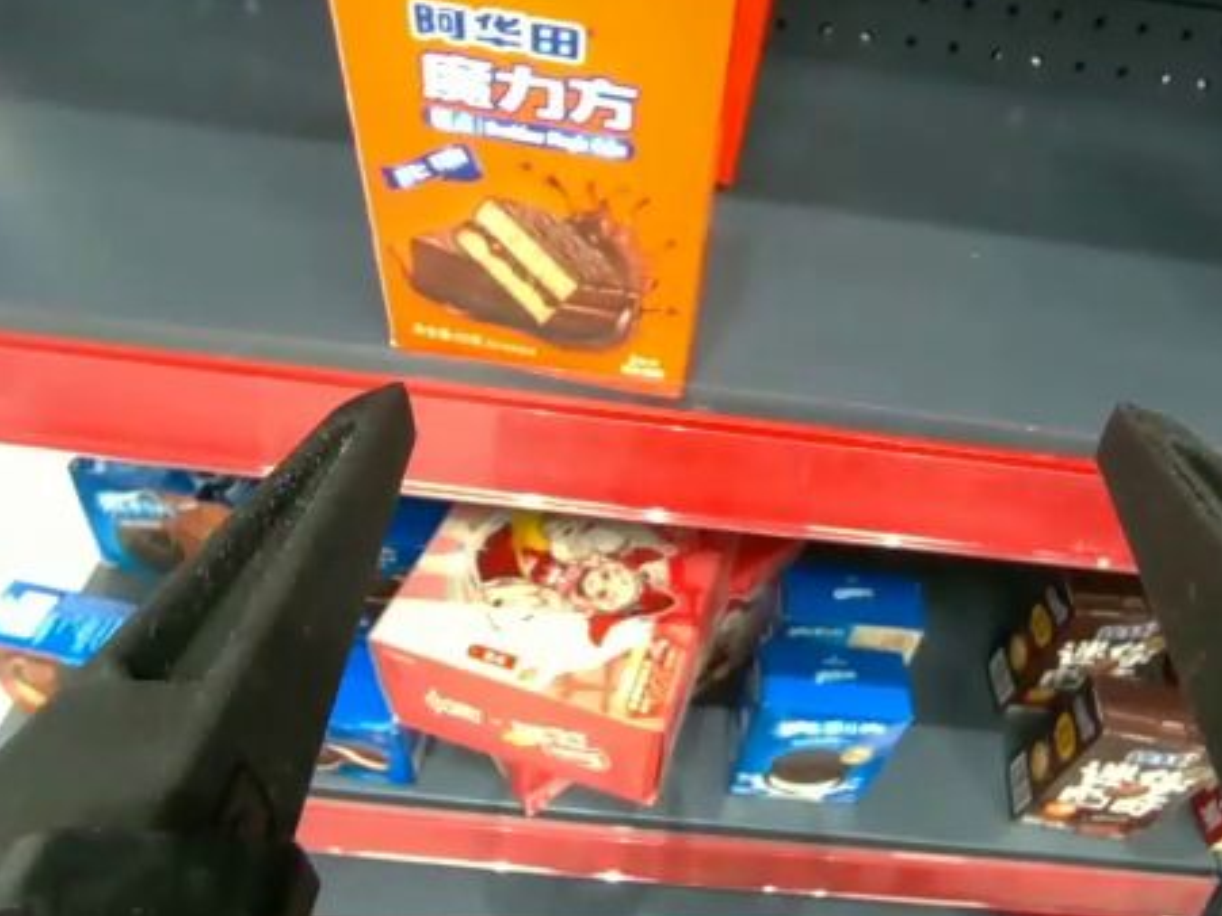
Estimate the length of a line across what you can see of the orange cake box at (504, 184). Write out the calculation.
Actual span ≈ 10.1 cm
Endpoints: (364, 184), (713, 184)
Apparent span = 713 - 364 = 349 px
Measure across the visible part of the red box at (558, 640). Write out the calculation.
Actual span ≈ 15.7 cm
Endpoints: (390, 602), (694, 671)
Apparent span = sqrt((694 - 390)^2 + (671 - 602)^2) = 312 px
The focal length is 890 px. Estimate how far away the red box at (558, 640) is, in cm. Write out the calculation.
Distance = focal length * actual span / apparent span = 890 * 15.7 / 312 = 44.8 cm
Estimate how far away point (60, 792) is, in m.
0.07
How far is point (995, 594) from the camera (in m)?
0.75
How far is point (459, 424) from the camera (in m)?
0.30
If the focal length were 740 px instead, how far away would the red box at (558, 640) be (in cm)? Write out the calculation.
Distance = focal length * actual span / apparent span = 740 * 15.7 / 312 = 37.2 cm
